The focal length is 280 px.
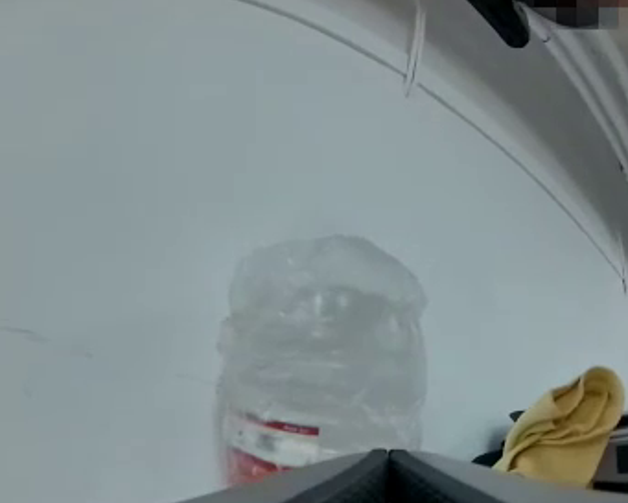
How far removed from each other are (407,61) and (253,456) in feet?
3.69

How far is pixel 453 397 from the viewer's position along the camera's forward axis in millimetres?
536

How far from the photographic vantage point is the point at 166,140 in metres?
0.51

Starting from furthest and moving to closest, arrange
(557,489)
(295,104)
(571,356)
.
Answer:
(571,356) → (295,104) → (557,489)

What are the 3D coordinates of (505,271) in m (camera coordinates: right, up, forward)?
(0.597, -0.041, 0.743)

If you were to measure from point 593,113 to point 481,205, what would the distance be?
1.21m

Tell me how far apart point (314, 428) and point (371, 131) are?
68.3cm

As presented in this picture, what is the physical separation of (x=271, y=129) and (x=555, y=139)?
1820 millimetres

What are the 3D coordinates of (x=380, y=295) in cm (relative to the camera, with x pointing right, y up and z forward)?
(6.4, -4.2, 26.5)

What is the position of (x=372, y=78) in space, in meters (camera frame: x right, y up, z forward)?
(0.148, 0.514, 0.775)

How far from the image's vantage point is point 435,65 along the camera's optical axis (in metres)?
0.95

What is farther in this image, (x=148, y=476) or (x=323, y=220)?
(x=323, y=220)

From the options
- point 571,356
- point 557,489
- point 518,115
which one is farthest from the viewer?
point 518,115

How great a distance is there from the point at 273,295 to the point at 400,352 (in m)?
0.13

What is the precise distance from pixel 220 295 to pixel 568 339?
129.1 cm

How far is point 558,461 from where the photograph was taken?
98 millimetres

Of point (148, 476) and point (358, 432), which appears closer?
point (358, 432)

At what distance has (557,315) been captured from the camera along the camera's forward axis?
81.7 centimetres

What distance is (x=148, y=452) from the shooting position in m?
0.33

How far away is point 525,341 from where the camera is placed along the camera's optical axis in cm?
69.3

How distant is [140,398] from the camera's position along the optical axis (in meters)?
0.36

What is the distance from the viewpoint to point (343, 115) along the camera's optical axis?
2.233 ft

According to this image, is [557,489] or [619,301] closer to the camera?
[557,489]
